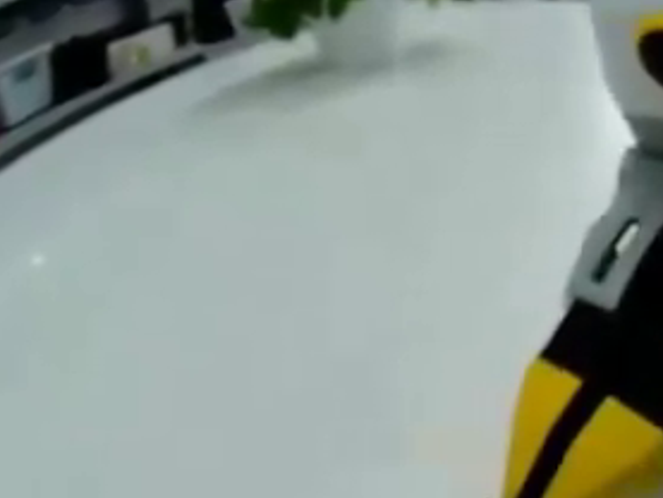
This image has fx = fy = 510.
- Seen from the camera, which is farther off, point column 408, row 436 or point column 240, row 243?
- point column 240, row 243
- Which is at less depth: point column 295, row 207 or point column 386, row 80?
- point column 295, row 207
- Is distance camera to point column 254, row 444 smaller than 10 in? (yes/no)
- yes
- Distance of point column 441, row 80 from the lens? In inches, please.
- 23.7 in
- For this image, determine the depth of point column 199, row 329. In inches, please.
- 10.0 in
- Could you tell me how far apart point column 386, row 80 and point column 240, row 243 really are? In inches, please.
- 15.9 in
